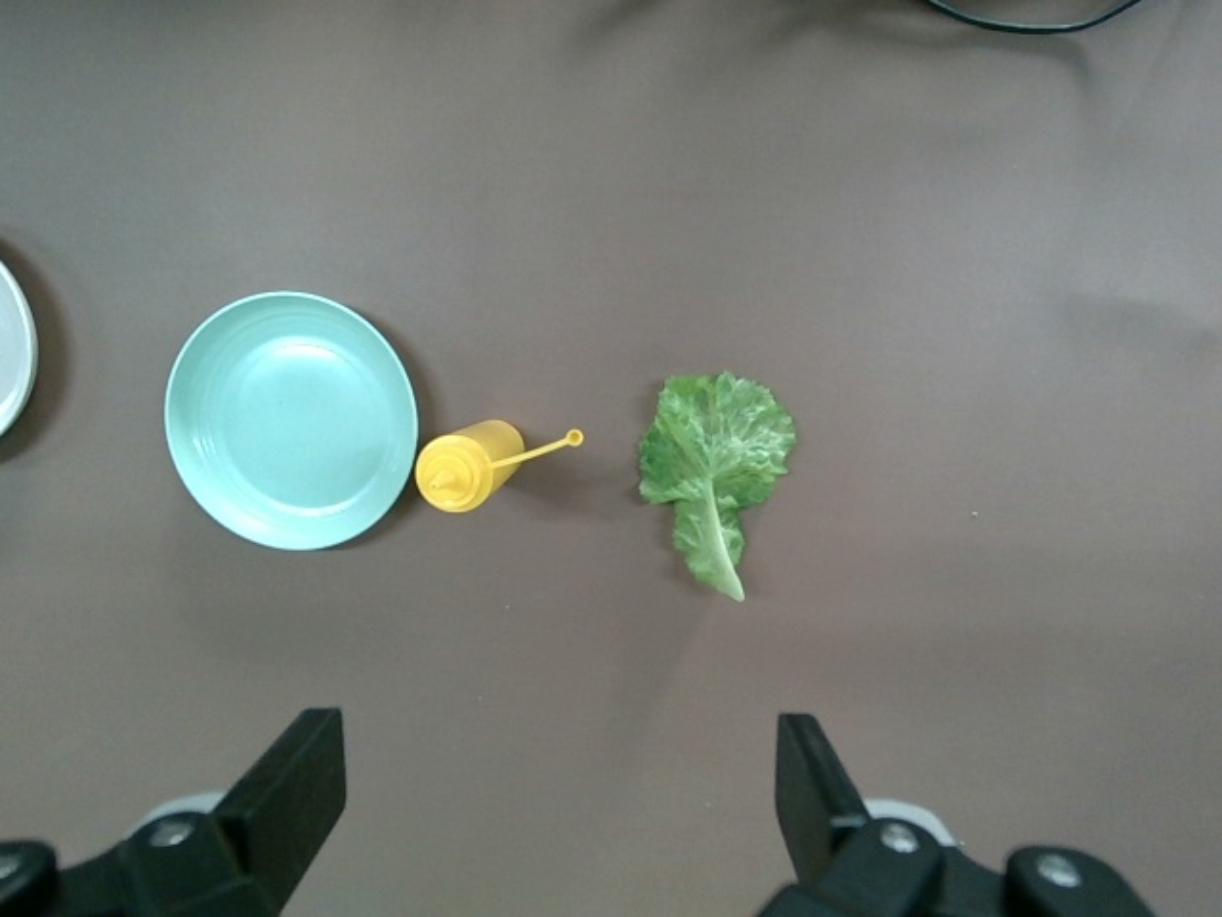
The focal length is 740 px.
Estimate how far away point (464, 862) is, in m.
0.636
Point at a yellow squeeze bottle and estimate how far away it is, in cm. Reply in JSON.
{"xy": [468, 463], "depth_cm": 44.0}
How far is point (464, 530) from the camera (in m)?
0.599
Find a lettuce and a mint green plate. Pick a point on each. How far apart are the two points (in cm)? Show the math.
Lettuce: at (718, 440), depth ≈ 56.7 cm
Mint green plate: at (291, 402), depth ≈ 58.3 cm
Difference in the image plane ≈ 33.7 cm
Depth difference = 58.3 - 56.7 = 1.6 cm
Straight-line distance = √(difference in the image plane² + depth difference²) = √(33.7² + 1.6²) = 33.7 cm
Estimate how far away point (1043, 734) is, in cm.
60.4
